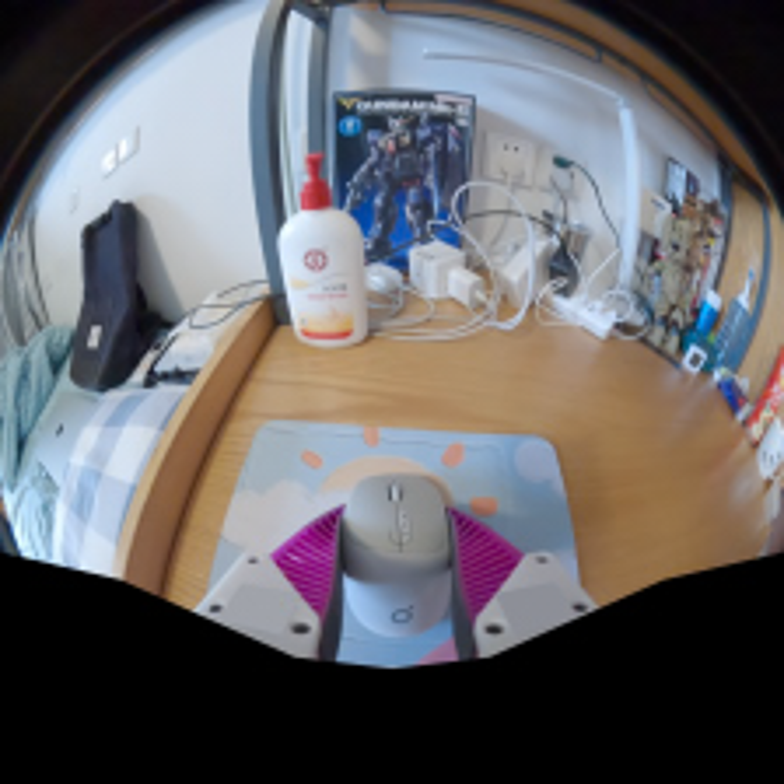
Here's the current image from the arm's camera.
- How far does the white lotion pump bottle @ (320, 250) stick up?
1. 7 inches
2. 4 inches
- 1
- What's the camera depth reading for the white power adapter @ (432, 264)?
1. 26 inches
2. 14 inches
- 2
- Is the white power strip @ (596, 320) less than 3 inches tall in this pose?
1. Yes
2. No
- 1
